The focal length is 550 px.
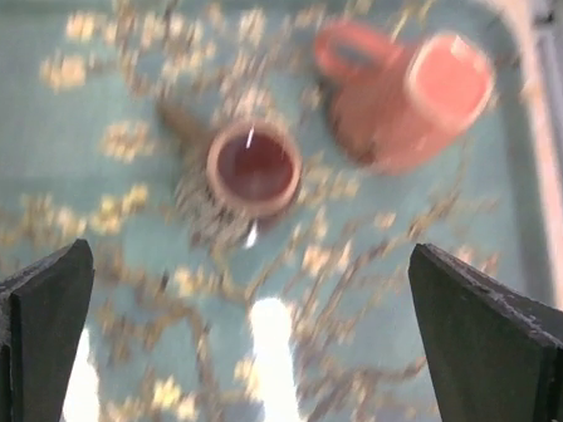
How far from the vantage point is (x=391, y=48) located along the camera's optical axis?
272mm

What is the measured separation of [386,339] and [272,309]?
2.90 inches

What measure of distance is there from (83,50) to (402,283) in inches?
9.37

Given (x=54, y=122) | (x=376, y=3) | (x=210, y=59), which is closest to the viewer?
(x=54, y=122)

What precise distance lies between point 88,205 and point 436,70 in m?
0.20

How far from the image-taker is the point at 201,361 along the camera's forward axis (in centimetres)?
31.3

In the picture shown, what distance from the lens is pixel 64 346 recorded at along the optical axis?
127mm

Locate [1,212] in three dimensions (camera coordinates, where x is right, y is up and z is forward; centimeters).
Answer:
(-15.5, -0.1, 29.5)

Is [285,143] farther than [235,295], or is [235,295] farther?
[235,295]

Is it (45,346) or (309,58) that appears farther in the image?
(309,58)

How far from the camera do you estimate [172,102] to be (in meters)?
0.32

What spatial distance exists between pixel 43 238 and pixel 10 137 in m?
0.06

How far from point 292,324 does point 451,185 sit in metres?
0.14

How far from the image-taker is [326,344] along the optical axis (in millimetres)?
329

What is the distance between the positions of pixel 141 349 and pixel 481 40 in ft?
0.97

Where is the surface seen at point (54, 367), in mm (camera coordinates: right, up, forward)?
(-50, -34, 120)

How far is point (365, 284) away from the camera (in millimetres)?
336

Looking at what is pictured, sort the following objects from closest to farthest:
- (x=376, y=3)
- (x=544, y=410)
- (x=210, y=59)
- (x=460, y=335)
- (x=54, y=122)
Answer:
(x=544, y=410), (x=460, y=335), (x=54, y=122), (x=210, y=59), (x=376, y=3)

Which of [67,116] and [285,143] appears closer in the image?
[285,143]

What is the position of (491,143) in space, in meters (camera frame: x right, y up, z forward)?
(0.139, 0.045, 0.362)

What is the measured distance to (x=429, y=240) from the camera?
1.141ft

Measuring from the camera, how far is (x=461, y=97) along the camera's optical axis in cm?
26.1

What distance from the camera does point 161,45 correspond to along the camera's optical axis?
319mm
